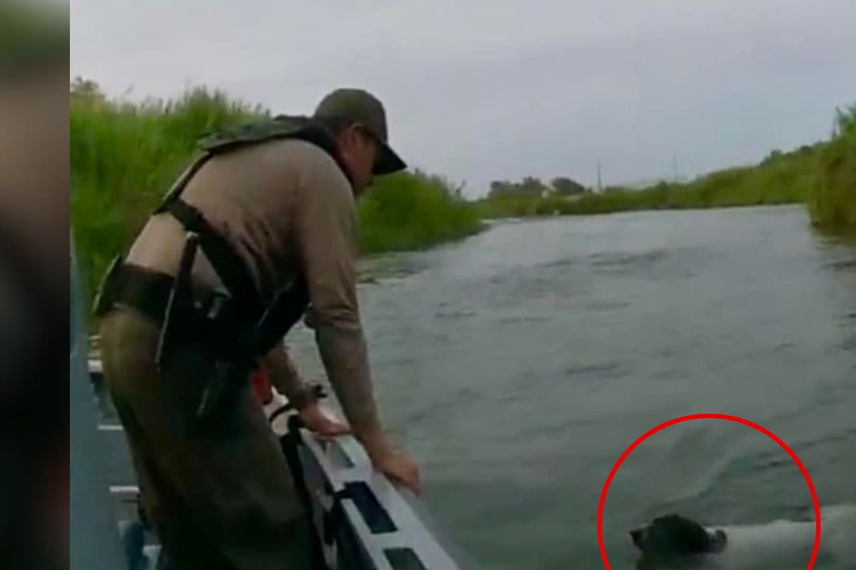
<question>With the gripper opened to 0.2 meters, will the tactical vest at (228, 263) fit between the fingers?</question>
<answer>nope</answer>
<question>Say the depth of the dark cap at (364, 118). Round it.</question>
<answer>3.7 meters</answer>
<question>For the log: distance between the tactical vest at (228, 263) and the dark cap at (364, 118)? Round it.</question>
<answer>0.5 meters</answer>
